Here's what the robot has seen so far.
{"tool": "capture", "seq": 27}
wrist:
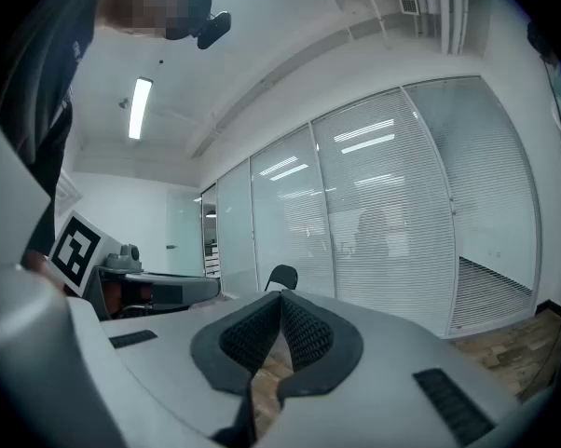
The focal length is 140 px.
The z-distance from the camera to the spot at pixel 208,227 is 10.8 feet.
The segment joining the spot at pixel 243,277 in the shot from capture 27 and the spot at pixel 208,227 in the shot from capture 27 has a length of 5.9 feet.
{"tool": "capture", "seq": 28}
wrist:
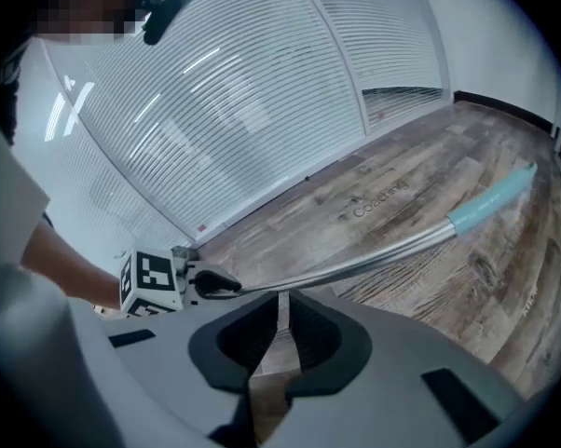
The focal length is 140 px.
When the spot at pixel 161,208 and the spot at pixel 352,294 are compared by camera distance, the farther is the spot at pixel 161,208.
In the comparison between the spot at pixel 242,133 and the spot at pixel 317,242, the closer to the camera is the spot at pixel 317,242.
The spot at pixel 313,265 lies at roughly 1.2 feet from the camera.
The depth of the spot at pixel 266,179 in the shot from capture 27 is 6.4 feet.
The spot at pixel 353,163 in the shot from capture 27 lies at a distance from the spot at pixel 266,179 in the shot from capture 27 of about 3.9 feet.
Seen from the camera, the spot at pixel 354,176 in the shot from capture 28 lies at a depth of 1.6 feet.
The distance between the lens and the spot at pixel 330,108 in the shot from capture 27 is 4.4 feet.
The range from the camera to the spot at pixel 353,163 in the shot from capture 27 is 4.0 feet.
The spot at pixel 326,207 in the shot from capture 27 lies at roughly 4.6 feet from the camera.
